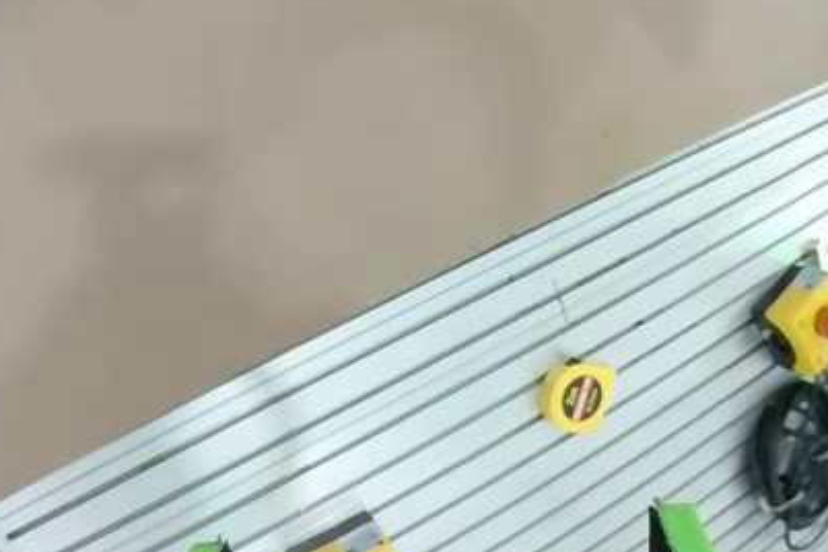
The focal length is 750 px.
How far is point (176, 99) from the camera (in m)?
0.341
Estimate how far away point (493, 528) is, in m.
0.630
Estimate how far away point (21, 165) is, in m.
0.319
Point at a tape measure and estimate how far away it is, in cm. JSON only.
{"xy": [577, 386], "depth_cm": 60.5}
